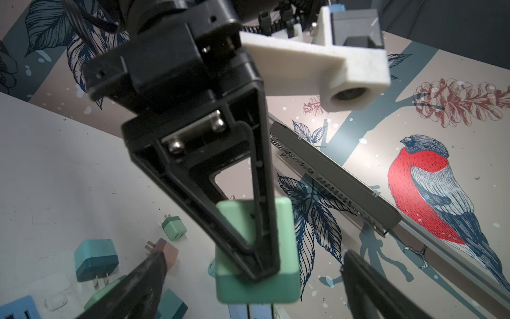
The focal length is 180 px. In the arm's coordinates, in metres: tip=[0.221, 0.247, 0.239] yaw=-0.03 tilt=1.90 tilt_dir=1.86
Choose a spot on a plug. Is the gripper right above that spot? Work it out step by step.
Plug: at (258, 291)
Spot straight below the gripper: (252, 259)
Error right in the image ≈ 0.007 m
Error up in the image ≈ -0.012 m
Image right, in the arm's axes = (cos(yaw), sin(yaw)) = (cos(-0.03), sin(-0.03)) = (1.000, -0.030)
Image up, in the arm's axes = (-sin(yaw), cos(yaw)) = (0.030, 1.000)
Move = error right · image right + error up · image up = 0.007 · (1.000, -0.030) + (-0.012) · (0.030, 1.000) = (0.007, -0.012) m
Goal = tip + move = (0.221, 0.247) + (0.007, -0.012) = (0.228, 0.235) m
Length of the move = √(0.007² + (-0.012)²) = 0.014 m
Lined up (within 0.02 m)? 0.014 < 0.02, so yes
